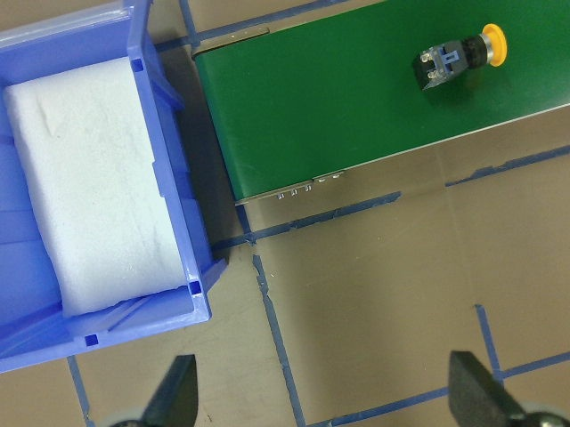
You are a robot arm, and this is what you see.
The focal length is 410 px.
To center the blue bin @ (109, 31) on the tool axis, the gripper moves 7.4 inches to the left and 8.4 inches up.
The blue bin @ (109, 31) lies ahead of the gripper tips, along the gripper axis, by 10.7 inches.
